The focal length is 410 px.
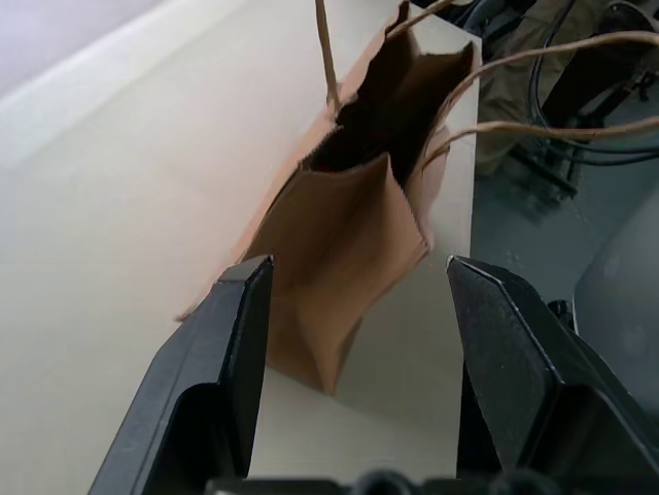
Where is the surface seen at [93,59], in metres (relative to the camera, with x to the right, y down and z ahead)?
(-0.180, -0.147, 0.307)

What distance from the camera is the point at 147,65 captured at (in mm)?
325

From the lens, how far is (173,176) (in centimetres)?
27.8

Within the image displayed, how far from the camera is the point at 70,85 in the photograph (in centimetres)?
28.3

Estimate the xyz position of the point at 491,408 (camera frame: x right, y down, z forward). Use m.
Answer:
(0.032, 0.031, 0.078)

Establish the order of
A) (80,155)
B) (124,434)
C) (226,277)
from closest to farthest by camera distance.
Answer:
(124,434) → (226,277) → (80,155)

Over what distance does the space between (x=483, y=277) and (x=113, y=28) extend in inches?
15.02

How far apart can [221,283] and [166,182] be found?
0.723 ft

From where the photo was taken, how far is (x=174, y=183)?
0.276m

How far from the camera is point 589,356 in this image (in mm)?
64

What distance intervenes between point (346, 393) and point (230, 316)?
0.570ft

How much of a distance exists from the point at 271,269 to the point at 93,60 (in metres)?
0.308

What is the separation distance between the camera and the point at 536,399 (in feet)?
0.207

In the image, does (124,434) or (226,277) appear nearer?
(124,434)

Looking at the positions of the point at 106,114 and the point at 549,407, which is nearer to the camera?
the point at 549,407

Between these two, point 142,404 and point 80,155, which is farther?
point 80,155

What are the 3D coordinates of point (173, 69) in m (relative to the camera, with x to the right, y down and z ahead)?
(-0.128, -0.150, 0.334)

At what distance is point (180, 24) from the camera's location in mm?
371

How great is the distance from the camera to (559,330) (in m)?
0.067

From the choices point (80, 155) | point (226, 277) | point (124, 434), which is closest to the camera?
point (124, 434)

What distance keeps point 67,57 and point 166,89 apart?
0.234 ft

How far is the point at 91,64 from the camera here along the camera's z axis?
302 mm
